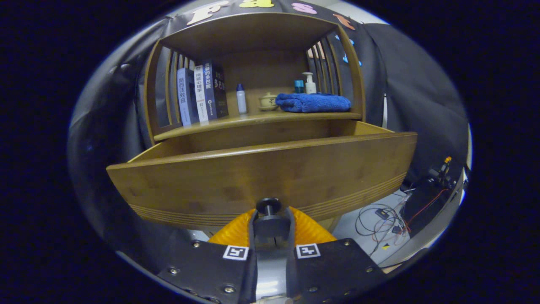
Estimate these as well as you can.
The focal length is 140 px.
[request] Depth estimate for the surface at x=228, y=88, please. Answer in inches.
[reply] Approximately 20.4in.
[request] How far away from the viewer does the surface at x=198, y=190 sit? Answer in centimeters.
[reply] Approximately 13.0cm.
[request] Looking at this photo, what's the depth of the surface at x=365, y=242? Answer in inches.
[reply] Approximately 22.3in.
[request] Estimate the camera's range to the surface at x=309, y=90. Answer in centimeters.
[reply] Approximately 48.6cm.
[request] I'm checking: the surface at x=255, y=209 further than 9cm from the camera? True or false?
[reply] True.
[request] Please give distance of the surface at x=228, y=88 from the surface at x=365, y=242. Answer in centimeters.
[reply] Approximately 126.9cm.
